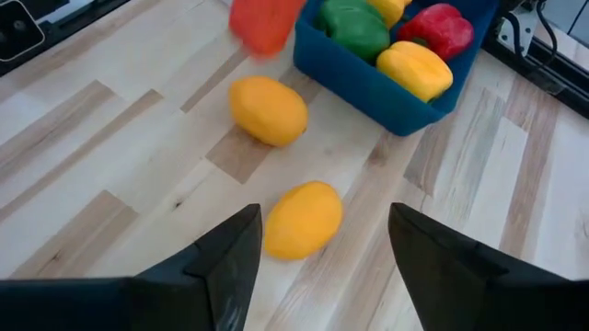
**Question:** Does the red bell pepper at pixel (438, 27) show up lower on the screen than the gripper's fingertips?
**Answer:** No.

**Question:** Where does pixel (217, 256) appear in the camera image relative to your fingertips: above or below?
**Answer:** In the camera image, pixel (217, 256) is below the fingertips.

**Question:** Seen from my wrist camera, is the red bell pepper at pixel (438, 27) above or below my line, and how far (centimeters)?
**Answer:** It's 8.8cm up.

